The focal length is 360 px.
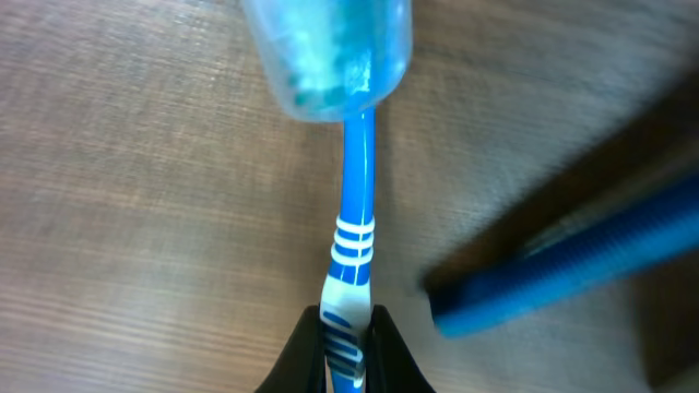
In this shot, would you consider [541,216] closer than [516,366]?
Yes

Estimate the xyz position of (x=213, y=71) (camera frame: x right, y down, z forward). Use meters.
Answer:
(-0.028, -0.026, 0.072)

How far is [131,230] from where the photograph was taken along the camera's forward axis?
9.9 cm

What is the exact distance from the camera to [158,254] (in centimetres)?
10.4

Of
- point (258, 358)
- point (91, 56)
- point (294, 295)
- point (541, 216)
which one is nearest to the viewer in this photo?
point (91, 56)

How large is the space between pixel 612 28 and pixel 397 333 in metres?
0.073

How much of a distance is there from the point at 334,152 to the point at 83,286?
3.79 inches

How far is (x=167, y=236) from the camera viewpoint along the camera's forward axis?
0.326ft

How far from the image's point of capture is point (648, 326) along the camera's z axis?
0.120m

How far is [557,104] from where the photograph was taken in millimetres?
75

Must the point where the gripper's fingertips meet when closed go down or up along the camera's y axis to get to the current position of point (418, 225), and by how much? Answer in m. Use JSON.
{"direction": "up", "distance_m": 0.026}

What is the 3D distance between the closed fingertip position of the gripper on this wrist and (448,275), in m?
0.034

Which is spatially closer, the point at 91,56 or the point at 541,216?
the point at 91,56

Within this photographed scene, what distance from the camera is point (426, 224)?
9.5cm

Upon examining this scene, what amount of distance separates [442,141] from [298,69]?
0.119 feet

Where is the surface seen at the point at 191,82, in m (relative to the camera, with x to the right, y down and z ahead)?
(-0.033, -0.024, 0.074)

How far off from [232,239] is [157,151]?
1.20 inches

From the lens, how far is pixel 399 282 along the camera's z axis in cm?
10.9

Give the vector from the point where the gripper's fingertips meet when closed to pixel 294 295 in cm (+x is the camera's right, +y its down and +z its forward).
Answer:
(-1.7, -0.2, 1.8)

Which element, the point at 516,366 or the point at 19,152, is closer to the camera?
the point at 19,152

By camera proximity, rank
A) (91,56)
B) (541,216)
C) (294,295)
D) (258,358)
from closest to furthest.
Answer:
(91,56) < (541,216) < (294,295) < (258,358)

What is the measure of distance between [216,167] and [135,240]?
0.038m

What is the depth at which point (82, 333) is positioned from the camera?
0.422 ft

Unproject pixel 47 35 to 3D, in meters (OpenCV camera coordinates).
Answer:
(-0.059, -0.032, 0.069)

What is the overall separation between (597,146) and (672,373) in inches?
4.66

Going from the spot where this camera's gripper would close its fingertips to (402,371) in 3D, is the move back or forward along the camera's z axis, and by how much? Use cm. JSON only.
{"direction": "back", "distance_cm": 3.5}

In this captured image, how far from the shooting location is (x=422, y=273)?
0.349ft
